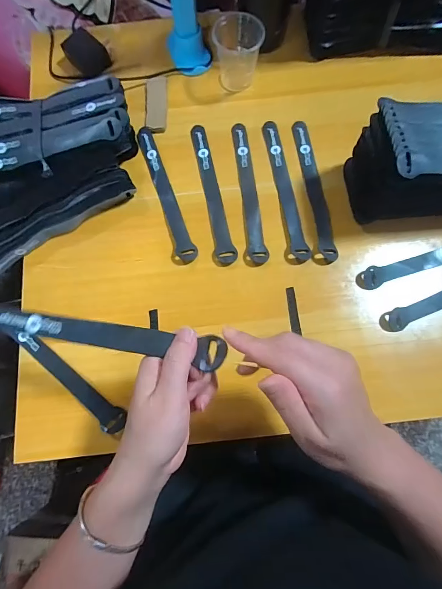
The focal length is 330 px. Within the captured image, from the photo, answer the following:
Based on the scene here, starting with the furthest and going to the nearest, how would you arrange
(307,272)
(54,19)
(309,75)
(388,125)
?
(54,19) → (309,75) → (307,272) → (388,125)

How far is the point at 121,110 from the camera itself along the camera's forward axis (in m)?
0.42

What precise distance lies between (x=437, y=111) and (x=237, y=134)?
0.23m

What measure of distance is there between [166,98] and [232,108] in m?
0.10

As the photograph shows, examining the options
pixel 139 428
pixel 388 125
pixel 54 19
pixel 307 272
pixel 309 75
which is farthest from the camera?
pixel 54 19

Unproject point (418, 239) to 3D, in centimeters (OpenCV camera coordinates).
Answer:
(24.3, -6.8, 40.5)

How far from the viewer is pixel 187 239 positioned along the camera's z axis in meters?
0.41

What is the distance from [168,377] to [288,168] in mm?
333

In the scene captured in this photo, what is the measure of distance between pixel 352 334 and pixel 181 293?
203 millimetres

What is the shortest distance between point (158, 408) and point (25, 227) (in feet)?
0.99

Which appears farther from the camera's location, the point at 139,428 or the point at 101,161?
the point at 101,161

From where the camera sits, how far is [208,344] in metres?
0.25

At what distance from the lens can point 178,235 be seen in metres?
0.41

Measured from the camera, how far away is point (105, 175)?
41.9 cm

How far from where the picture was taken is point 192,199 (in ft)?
1.40

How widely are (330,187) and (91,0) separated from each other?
49.2 centimetres

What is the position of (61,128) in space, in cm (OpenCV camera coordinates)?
(-20.4, -21.1, 41.9)

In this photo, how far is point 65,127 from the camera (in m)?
0.42

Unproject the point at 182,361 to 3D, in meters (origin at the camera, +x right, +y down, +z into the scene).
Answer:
(-0.028, 0.048, 0.235)

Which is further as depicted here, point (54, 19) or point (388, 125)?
point (54, 19)

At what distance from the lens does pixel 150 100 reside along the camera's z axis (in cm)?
47.9

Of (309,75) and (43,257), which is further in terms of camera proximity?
(309,75)

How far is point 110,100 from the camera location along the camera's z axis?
1.398ft
